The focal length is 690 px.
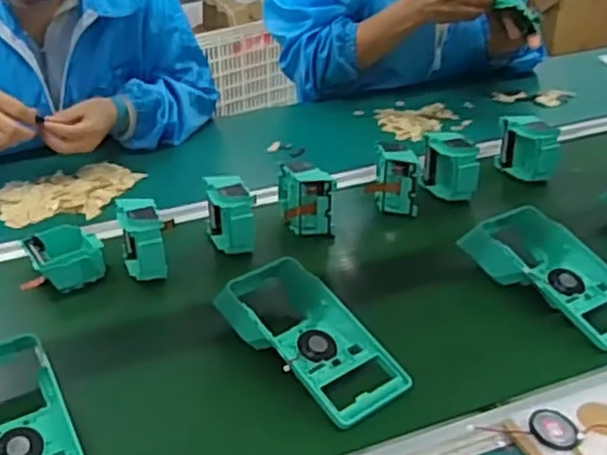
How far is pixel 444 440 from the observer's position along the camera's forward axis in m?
0.533

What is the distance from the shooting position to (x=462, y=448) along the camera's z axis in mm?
525

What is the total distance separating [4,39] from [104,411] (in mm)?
611

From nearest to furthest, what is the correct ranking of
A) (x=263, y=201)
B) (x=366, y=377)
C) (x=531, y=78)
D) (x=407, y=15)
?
(x=366, y=377) < (x=263, y=201) < (x=407, y=15) < (x=531, y=78)

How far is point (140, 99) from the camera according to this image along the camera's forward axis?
102.8 centimetres

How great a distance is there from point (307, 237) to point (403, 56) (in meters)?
0.544

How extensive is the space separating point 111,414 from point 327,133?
71.5 cm

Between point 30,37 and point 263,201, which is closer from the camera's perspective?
point 263,201

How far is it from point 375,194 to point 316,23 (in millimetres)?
449

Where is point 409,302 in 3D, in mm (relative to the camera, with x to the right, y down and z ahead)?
(110, 79, 736)

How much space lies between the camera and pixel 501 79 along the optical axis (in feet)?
4.440

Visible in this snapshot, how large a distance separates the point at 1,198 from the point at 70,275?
0.266m

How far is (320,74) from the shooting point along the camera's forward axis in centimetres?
121.6

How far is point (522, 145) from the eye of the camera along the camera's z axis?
3.095 feet

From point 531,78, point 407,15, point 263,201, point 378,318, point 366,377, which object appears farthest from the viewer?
point 531,78

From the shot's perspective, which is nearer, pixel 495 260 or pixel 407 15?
pixel 495 260

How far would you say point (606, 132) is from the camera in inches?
44.27

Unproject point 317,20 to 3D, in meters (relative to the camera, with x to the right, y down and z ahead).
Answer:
(0.023, -0.355, 1.195)

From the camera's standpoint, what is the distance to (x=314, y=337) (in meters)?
0.612

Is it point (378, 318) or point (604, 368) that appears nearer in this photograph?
point (604, 368)

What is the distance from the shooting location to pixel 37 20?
0.993 meters

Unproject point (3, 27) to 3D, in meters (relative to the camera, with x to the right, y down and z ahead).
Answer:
(-0.422, -0.282, 0.948)

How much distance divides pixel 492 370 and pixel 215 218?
14.00 inches
